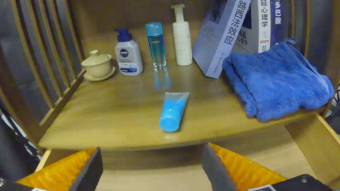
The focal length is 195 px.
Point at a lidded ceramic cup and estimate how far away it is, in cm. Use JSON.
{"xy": [97, 65], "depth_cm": 48.6}
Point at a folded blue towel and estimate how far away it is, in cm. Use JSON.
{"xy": [277, 82], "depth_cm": 26.7}
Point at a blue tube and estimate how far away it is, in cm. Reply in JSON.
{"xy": [173, 112], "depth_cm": 28.9}
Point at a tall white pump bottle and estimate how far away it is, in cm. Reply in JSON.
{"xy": [182, 35], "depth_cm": 49.9}
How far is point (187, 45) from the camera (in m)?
0.513
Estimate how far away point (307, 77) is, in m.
0.255
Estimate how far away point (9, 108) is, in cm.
23.7
